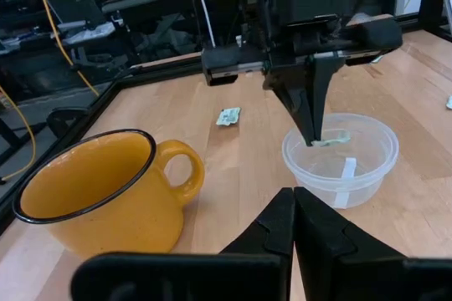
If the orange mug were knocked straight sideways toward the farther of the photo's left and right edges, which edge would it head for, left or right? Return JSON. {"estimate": "right"}
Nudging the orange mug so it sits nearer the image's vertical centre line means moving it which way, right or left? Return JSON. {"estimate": "right"}
